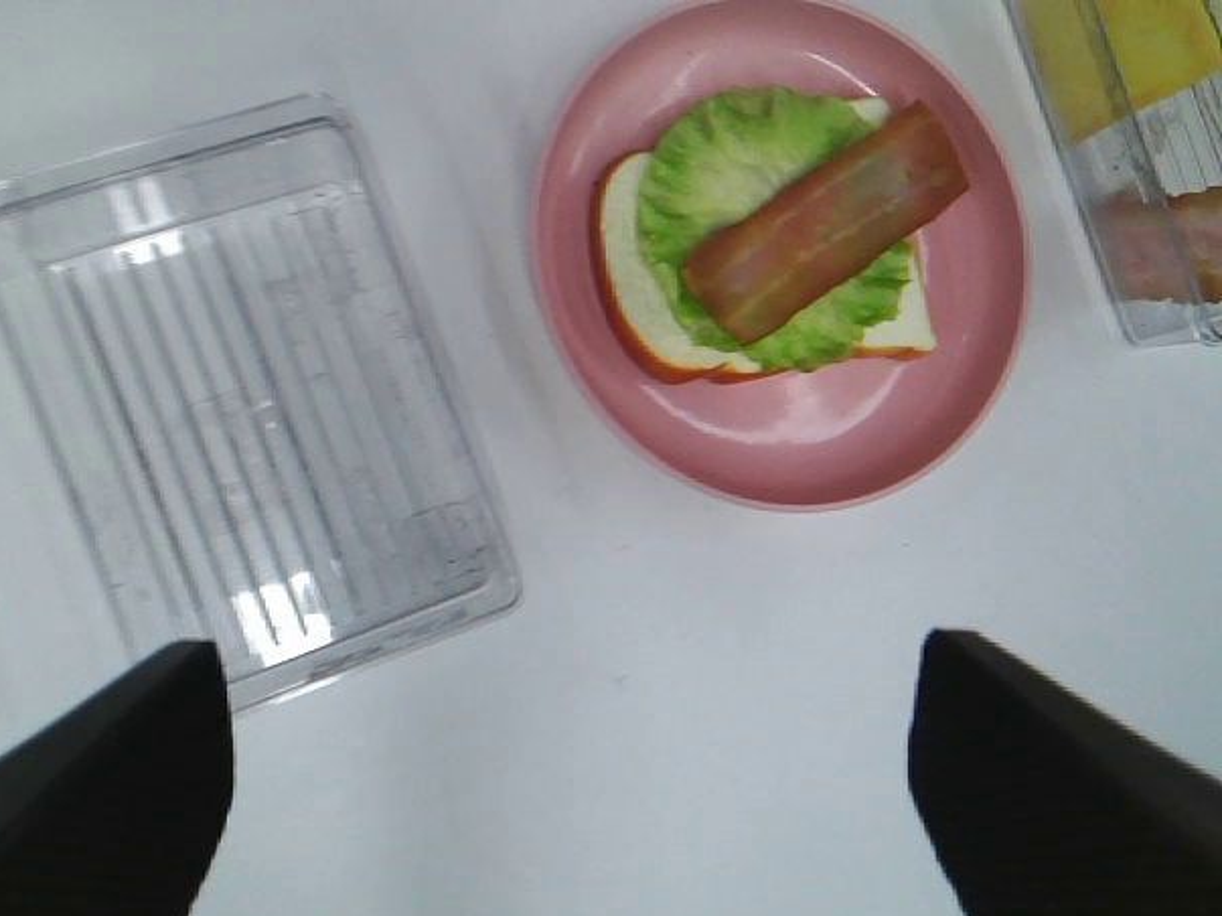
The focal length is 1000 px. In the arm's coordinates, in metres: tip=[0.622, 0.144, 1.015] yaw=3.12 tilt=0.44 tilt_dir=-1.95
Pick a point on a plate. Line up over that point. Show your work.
Plate: pixel (842, 434)
Where the gripper would land: (436, 553)
Offset right in the image ~ 0.170 m
Offset up in the image ~ 0.053 m
Image right, in the arm's axes = (cos(yaw), sin(yaw)) = (cos(3.12), sin(3.12)) = (-1.000, 0.022)
Image up, in the arm's axes = (-sin(yaw), cos(yaw)) = (-0.022, -1.000)
Move = offset right * image right + offset up * image up = 0.170 * (-1.000, 0.022) + 0.053 * (-0.022, -1.000) = (-0.171, -0.049) m
Target = tip + move = (0.622, 0.144) + (-0.171, -0.049) = (0.451, 0.095) m
Length of the move = sqrt((-0.171)**2 + (-0.049)**2) = 0.178 m
Lined up already (within 0.02 m)? 0.178 >= 0.02, so no
